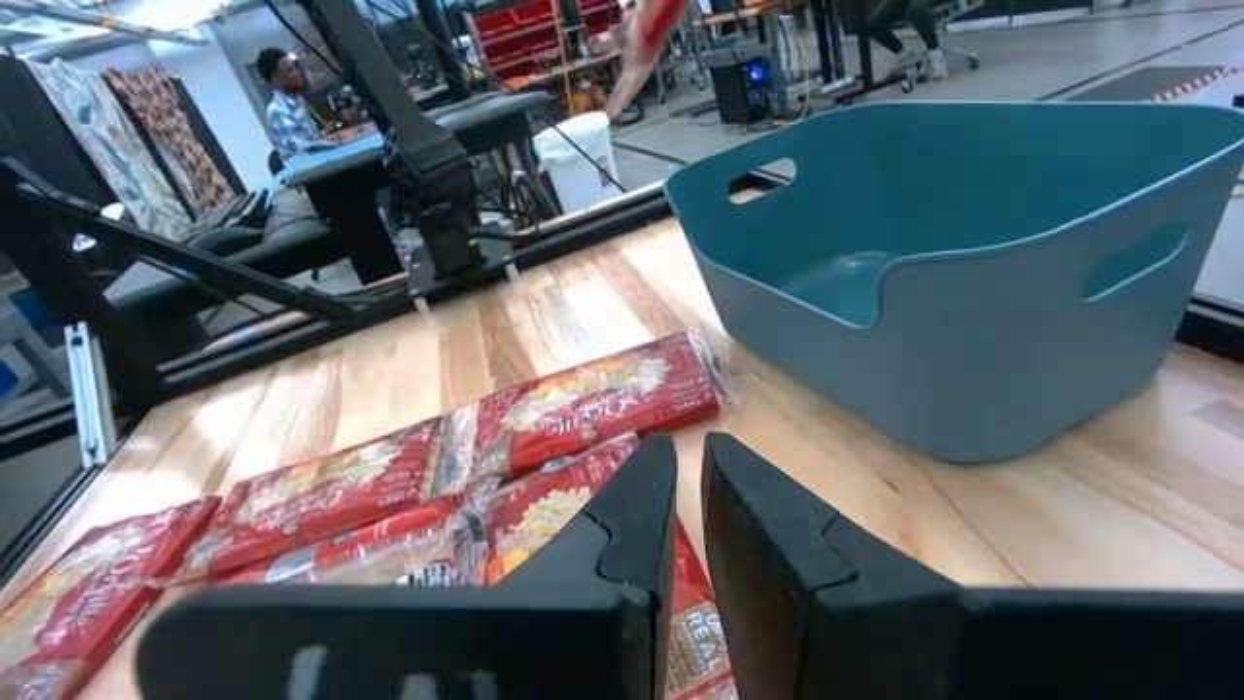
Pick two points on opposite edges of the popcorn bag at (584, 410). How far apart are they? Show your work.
Physical span ≈ 16.5 cm
Opposite edges: (472, 447), (712, 369)
Apparent span = sqrt((712 - 472)^2 + (447 - 369)^2) = 252 px
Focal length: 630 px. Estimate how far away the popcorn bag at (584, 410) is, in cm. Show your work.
Distance = focal length * physical span / apparent span = 630 * 16.5 / 252 = 41.2 cm
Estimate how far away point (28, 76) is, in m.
3.115
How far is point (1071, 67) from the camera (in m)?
3.511
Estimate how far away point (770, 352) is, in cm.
40.4
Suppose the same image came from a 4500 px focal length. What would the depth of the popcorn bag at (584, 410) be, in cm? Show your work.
Distance = focal length * physical span / apparent span = 4500 * 16.5 / 252 = 294.6 cm
